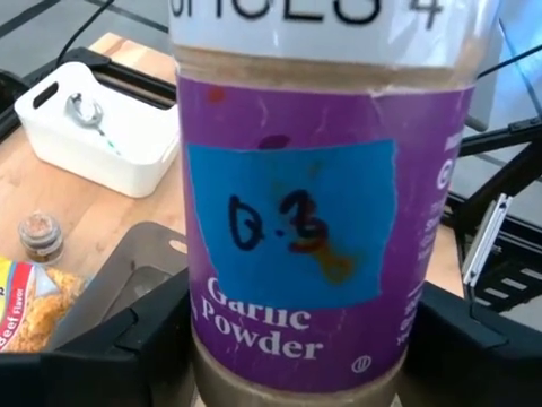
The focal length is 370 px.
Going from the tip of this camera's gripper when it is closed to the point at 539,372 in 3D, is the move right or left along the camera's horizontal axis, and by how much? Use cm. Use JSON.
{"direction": "right", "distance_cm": 3.2}

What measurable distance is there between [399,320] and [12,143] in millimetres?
585

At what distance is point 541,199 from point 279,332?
9.754 feet

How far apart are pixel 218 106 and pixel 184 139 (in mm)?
11

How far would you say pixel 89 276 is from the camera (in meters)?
0.417

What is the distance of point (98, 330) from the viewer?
6.3 centimetres

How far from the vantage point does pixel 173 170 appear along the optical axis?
0.555 metres

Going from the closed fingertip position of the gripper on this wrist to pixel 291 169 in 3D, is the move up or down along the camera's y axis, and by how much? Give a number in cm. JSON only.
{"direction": "up", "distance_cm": 2.5}

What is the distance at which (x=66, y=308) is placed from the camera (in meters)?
0.340

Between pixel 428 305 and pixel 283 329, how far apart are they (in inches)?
1.29

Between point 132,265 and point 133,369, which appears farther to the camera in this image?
point 132,265

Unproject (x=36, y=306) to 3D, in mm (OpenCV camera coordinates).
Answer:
(-224, 99, 333)

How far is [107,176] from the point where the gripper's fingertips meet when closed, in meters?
0.430

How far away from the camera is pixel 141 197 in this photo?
50.6 centimetres

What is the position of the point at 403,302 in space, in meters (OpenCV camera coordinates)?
(0.023, 0.018, 0.066)

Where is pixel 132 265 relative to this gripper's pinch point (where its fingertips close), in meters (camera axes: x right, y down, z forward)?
(-0.168, 0.053, 0.313)

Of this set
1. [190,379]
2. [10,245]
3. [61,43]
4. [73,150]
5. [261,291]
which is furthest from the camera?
[61,43]

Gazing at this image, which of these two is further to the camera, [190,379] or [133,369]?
[190,379]

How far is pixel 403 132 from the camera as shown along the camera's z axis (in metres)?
0.051

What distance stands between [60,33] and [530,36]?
3.986 meters

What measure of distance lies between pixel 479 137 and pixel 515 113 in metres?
2.994

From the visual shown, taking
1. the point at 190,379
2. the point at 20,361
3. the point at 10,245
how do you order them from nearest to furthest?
1. the point at 20,361
2. the point at 190,379
3. the point at 10,245

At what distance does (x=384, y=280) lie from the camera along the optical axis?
0.199ft

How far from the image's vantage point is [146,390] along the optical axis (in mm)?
59

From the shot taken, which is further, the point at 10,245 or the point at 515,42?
the point at 515,42

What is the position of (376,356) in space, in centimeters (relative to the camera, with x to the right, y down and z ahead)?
(1.9, 2.8, 6.8)

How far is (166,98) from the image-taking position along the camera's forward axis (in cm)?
63.1
